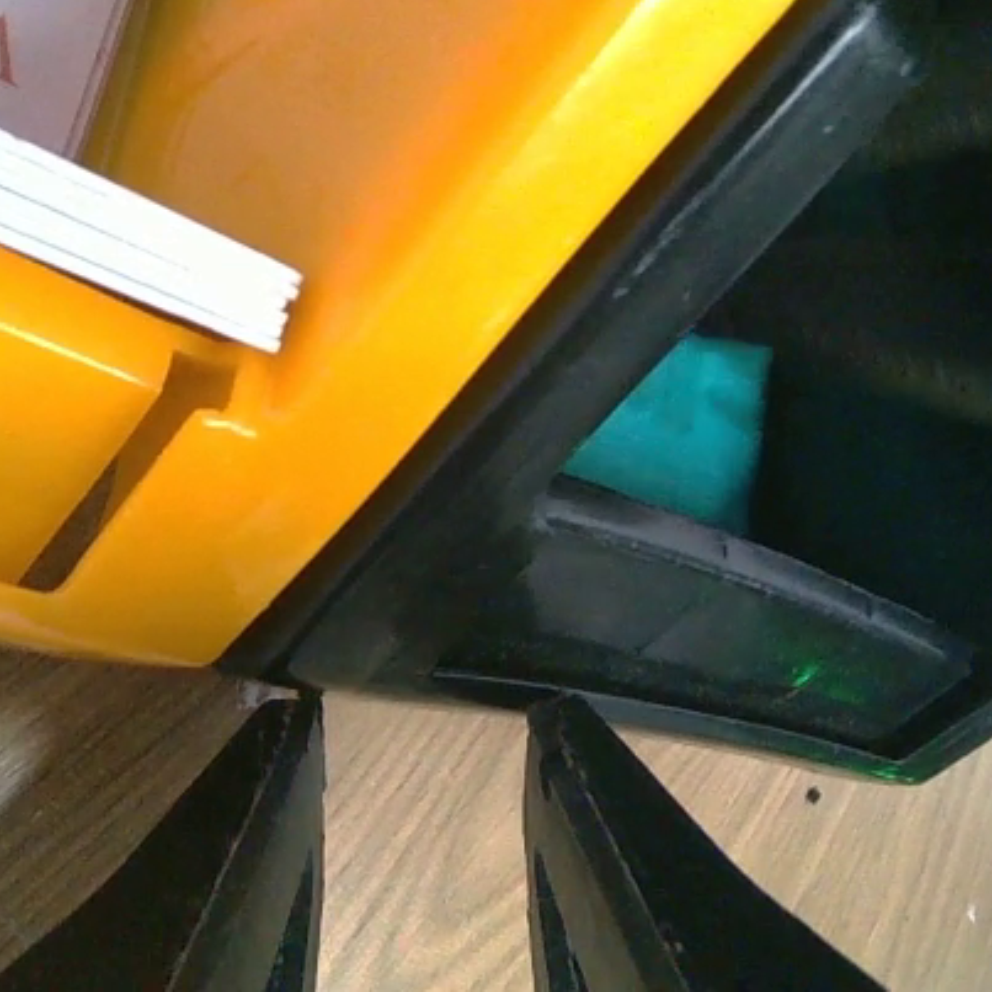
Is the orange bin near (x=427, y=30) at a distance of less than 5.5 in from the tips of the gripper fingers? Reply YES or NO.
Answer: YES
